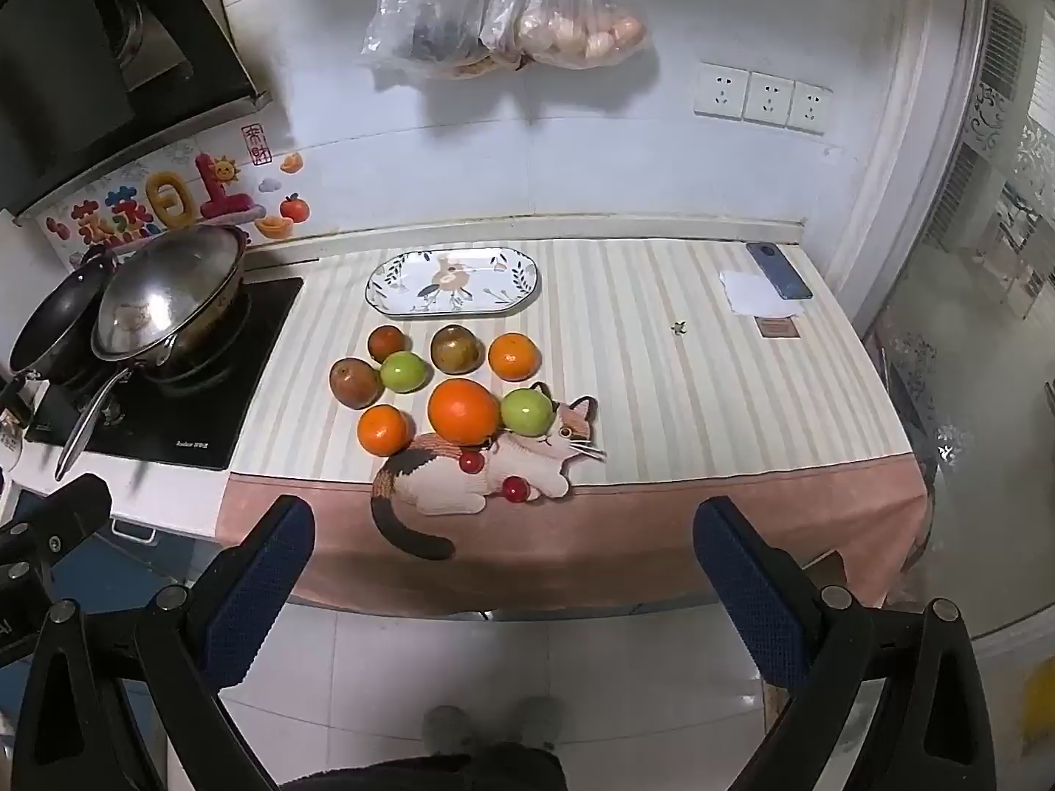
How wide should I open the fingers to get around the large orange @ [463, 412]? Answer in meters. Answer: around 0.086 meters
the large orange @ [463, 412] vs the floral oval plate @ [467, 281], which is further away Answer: the floral oval plate
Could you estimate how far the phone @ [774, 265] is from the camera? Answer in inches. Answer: around 28.7 inches
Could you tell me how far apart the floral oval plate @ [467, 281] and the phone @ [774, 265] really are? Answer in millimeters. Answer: around 569 millimeters
